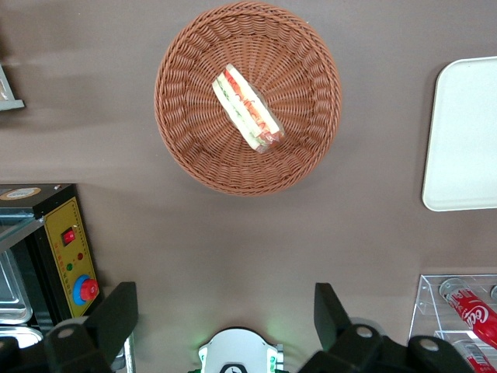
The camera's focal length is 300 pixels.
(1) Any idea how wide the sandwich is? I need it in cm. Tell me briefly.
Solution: Best guess: 5.2cm.
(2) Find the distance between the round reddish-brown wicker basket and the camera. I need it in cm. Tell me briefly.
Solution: 52.8cm from the camera.
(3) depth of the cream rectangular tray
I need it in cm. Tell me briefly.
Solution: Somewhere near 52.5cm.
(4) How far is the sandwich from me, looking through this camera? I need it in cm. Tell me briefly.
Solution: Its depth is about 42.8cm.
